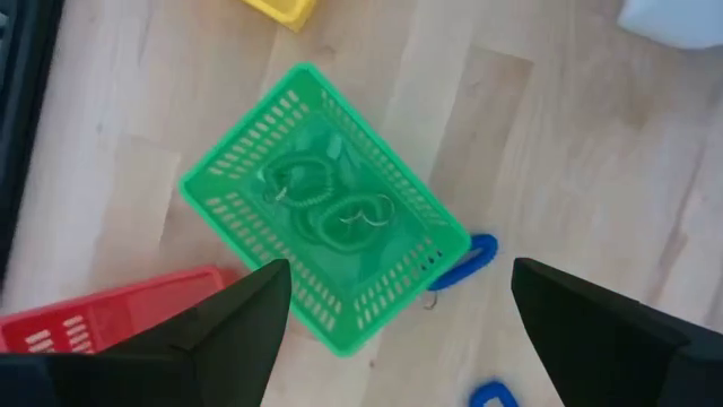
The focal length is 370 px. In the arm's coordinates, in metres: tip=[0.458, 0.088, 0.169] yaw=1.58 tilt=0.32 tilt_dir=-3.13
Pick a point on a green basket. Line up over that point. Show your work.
Green basket: at (227, 170)
Where the gripper would land: (378, 226)
Offset right in the picture ~ -0.104 m
Offset up in the picture ~ 0.041 m
Picture right, in the arm's axes = (cos(yaw), sin(yaw)) = (cos(1.58), sin(1.58)) = (-0.009, 1.000)
Picture up, in the arm's axes = (-sin(yaw), cos(yaw)) = (-1.000, -0.009)
Move = offset right * picture right + offset up * picture up = -0.104 * (-0.009, 1.000) + 0.041 * (-1.000, -0.009) = (-0.040, -0.104) m
Goal = tip + move = (0.458, 0.088) + (-0.040, -0.104) = (0.418, -0.016) m
Length of the move = sqrt((-0.040)**2 + (-0.104)**2) = 0.111 m
Already lined up (within 0.02 m)? 0.111 >= 0.02, so no
